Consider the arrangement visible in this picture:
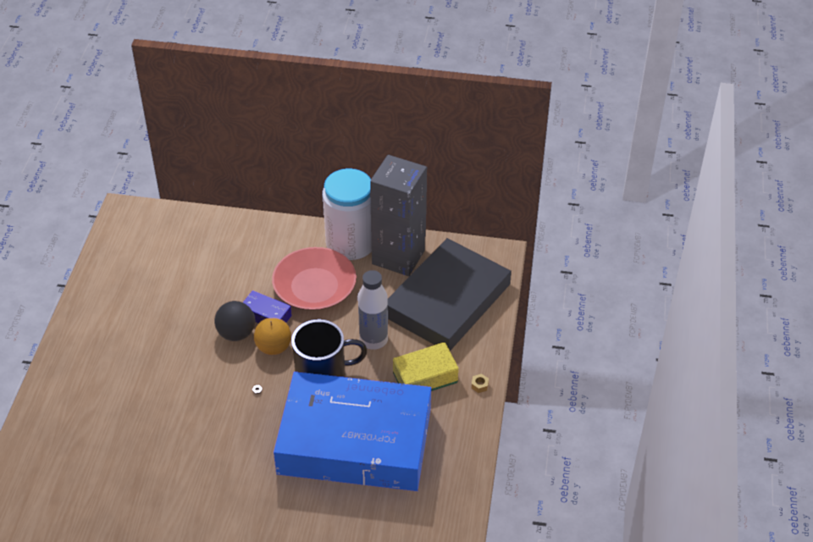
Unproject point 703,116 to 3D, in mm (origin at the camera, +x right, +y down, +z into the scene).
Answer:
(851, -443, 3813)

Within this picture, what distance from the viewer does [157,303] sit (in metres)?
2.254

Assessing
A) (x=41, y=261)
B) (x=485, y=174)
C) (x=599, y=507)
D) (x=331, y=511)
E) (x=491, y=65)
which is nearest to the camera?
(x=331, y=511)

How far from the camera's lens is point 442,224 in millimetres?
2722

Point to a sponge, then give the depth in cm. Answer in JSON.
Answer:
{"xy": [427, 367], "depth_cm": 211.3}

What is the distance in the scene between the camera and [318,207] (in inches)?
107.94

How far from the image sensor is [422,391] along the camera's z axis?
205.5cm

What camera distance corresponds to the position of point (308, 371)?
2086 mm

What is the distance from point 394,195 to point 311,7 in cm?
213.0

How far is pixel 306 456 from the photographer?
1974mm

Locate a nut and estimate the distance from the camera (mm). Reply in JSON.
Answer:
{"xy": [481, 379], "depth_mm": 2137}

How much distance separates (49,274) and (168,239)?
3.761ft

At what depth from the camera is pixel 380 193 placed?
2.179 meters

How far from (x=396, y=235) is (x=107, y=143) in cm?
173.2

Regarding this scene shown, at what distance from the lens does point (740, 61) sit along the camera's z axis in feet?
13.068

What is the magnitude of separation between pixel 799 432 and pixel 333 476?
147.2 centimetres

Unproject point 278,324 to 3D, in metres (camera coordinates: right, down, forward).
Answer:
(-0.207, 0.087, 2.151)

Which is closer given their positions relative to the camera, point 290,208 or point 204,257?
point 204,257

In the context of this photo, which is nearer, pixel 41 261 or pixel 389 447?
pixel 389 447
